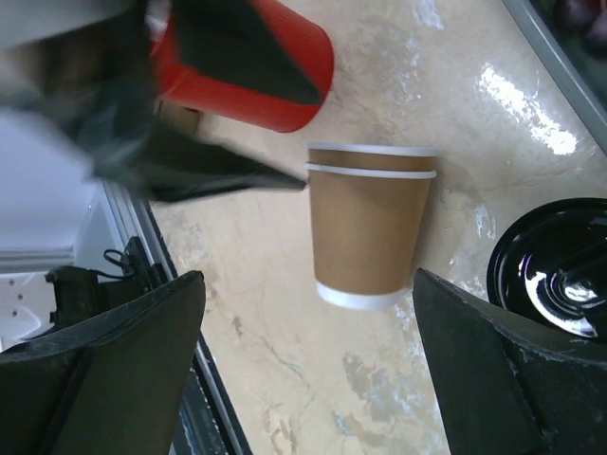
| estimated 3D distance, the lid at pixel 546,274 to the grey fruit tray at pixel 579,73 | 4.0 in. |
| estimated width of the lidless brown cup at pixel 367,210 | 2.7 in. |
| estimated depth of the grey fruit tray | 6.3 in. |
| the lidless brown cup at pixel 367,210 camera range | 8.9 in. |
